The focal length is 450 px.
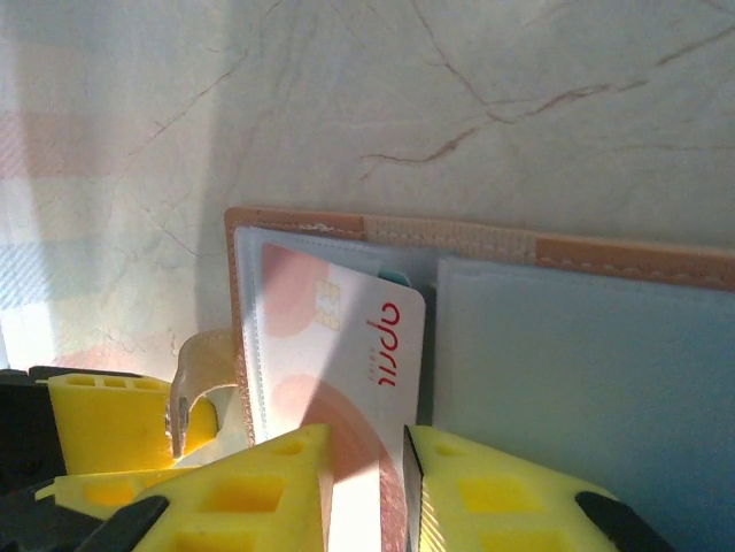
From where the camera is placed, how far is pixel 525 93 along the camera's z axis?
77 millimetres

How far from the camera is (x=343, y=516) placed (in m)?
0.113

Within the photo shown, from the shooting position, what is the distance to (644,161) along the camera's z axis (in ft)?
0.218

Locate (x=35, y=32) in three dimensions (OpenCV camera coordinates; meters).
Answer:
(-0.186, -0.139, 0.255)

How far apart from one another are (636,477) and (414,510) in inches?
1.45

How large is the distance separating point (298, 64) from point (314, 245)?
4.7cm

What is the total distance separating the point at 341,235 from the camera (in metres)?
0.108

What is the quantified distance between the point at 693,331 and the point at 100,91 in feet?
0.780

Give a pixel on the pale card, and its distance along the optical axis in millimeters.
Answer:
(345, 334), 99 millimeters

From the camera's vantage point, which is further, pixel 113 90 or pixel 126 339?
pixel 126 339

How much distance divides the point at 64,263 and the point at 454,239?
0.306 m

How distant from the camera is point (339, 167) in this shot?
0.110 meters

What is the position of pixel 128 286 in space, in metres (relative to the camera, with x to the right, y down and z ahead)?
(-0.118, 0.005, 0.226)

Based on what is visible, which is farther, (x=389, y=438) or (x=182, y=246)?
(x=182, y=246)

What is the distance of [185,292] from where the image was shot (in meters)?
0.181

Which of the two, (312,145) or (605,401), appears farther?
(312,145)

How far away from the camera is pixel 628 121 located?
6.7cm

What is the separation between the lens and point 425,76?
0.089 m
